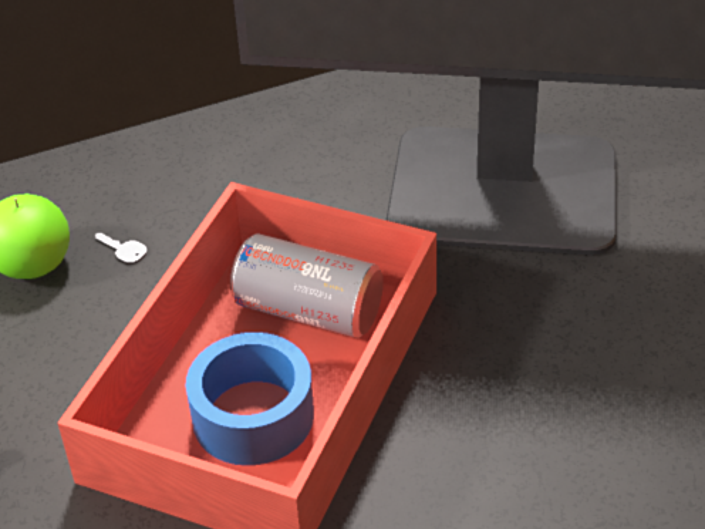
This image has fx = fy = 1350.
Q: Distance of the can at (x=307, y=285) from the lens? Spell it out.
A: One hundred seventeen centimetres.
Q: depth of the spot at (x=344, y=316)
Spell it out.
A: One hundred sixteen centimetres.
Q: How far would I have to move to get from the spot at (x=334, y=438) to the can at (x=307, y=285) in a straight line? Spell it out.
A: Seventeen centimetres.
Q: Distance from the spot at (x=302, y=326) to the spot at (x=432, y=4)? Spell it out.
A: Thirty-one centimetres.
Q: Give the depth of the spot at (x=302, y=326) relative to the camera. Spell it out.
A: One hundred twenty-one centimetres.
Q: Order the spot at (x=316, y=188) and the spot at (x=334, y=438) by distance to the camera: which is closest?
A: The spot at (x=334, y=438).
